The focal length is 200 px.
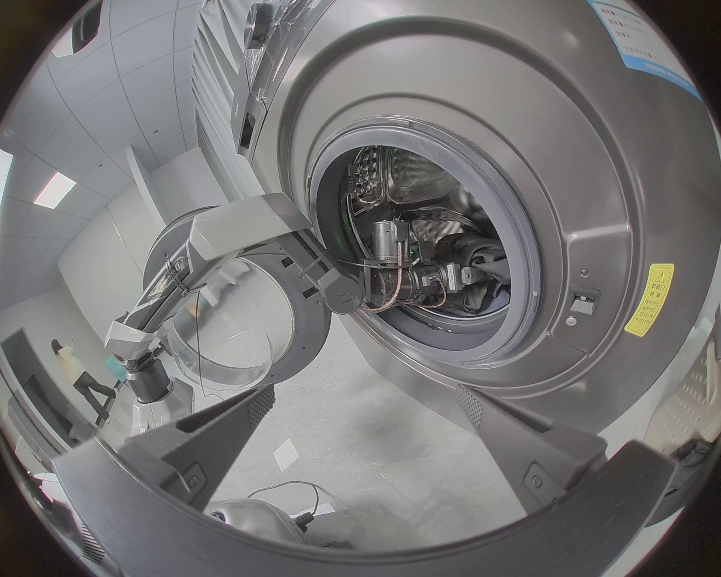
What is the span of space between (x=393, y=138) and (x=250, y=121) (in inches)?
10.80

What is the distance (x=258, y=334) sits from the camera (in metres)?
0.415

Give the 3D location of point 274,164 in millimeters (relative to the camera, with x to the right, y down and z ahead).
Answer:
(-144, -203, 273)

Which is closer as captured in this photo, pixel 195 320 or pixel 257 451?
pixel 195 320

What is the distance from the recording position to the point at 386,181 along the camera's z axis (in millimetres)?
514

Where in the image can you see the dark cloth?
(487, 259)

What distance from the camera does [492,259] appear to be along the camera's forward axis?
302 millimetres

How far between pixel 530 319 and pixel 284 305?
403 mm

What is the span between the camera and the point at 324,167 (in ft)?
0.657

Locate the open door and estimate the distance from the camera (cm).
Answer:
[246,339], 41.6 cm

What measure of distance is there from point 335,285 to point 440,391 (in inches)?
11.73

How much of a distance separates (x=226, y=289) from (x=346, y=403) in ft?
1.721

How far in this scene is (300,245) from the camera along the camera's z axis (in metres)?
0.238

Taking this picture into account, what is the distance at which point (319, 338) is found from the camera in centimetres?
44.4

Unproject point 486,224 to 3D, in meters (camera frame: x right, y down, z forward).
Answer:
(0.269, -0.136, 0.366)

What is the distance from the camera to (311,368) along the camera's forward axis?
32.23 inches

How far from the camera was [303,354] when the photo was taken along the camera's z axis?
455 millimetres

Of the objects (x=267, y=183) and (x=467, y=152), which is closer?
(x=467, y=152)

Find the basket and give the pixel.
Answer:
[691,405]

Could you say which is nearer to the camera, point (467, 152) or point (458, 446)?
point (467, 152)
